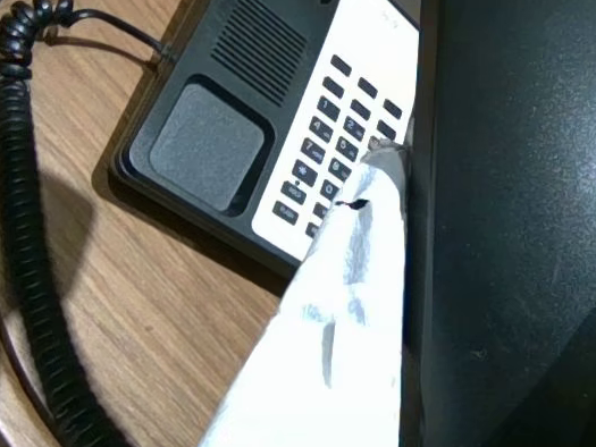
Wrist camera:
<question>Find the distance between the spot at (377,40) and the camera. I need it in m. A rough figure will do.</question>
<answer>Maybe 0.48 m.</answer>
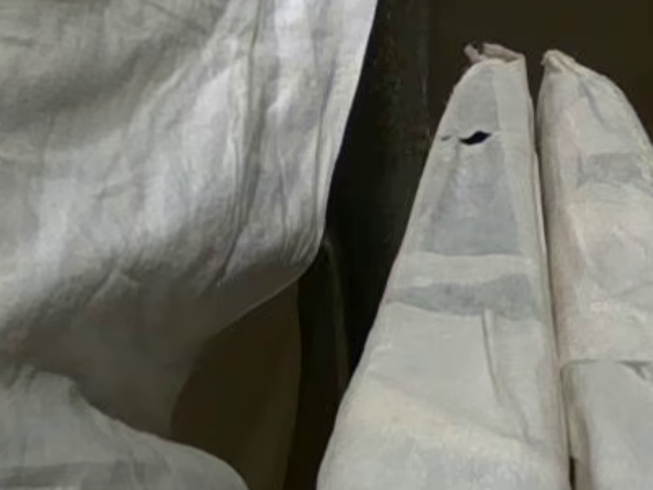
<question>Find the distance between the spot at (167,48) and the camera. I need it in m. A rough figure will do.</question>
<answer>Maybe 0.29 m.</answer>
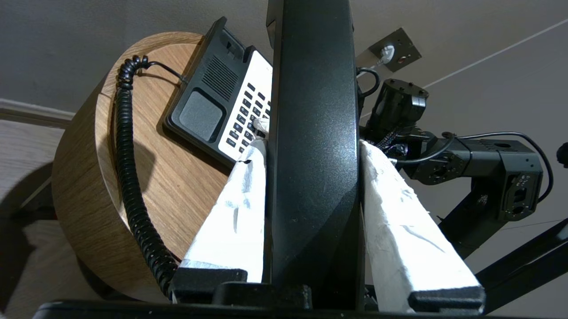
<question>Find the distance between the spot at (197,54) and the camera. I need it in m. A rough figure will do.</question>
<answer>Maybe 0.40 m.</answer>
